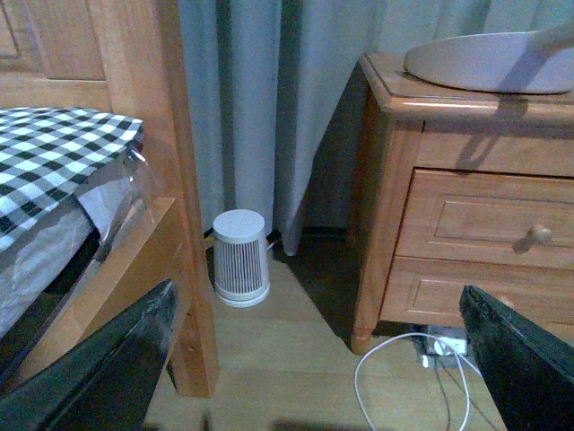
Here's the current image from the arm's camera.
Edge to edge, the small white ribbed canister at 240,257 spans 120 mm.
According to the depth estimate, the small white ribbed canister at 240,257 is 767 mm from the camera.
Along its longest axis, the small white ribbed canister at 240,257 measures 227 mm.
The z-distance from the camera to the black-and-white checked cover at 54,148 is 259 mm.
